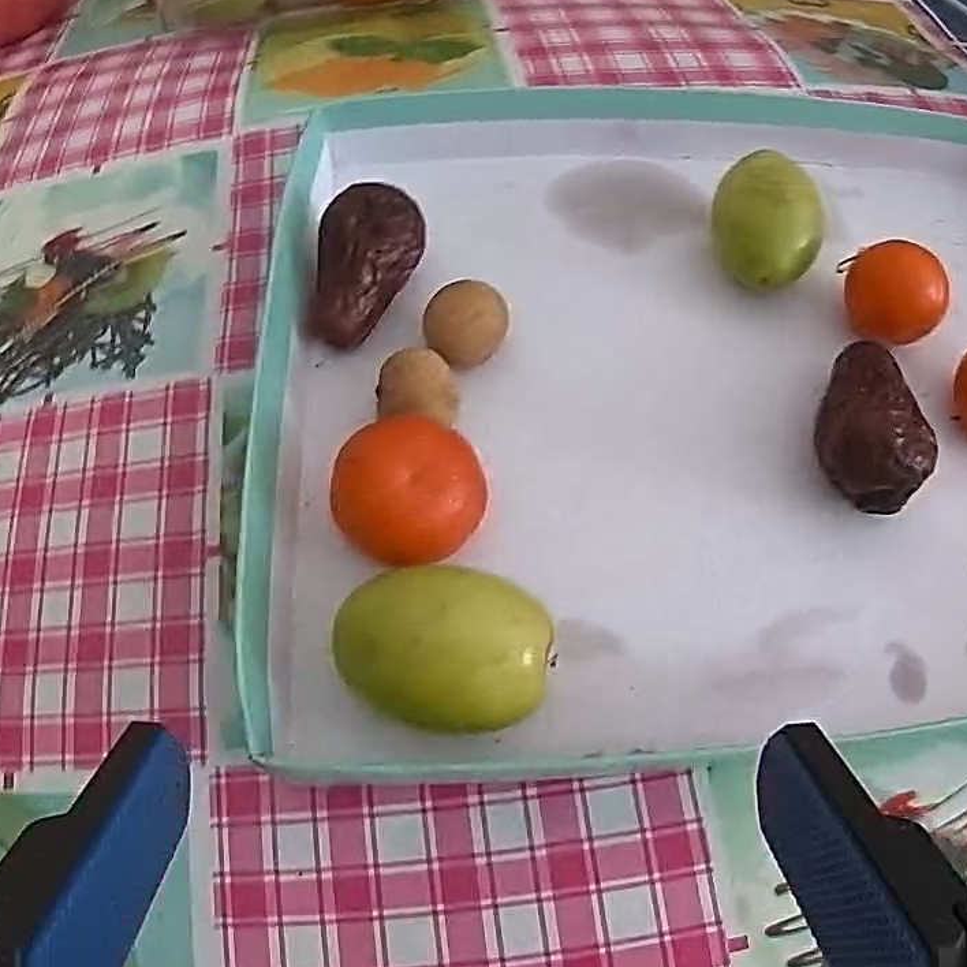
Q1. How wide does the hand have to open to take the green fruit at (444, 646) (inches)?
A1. 2.0 in

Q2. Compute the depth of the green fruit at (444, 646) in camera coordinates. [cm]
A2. 18.1 cm

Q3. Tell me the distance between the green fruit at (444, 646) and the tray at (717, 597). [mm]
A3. 80 mm

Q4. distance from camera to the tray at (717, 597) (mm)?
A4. 216 mm

